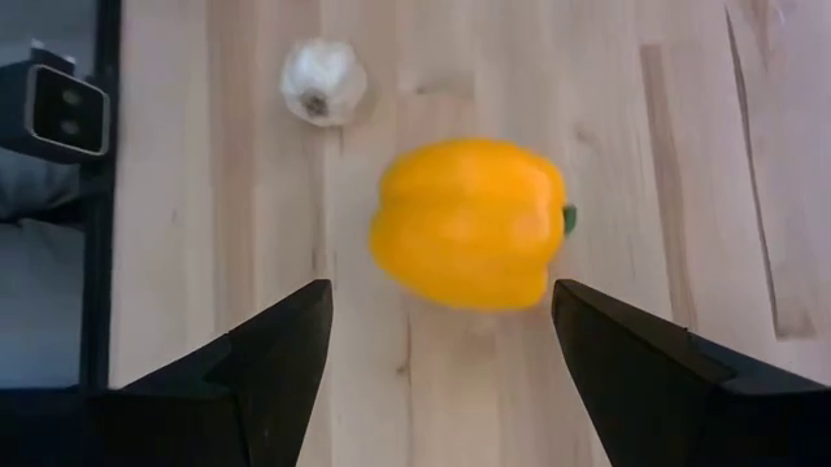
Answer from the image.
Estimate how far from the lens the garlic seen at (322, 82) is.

~21 cm

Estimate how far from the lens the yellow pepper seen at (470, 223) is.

~16 cm

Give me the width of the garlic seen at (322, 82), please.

~4 cm

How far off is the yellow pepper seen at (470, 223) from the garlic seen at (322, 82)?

~11 cm

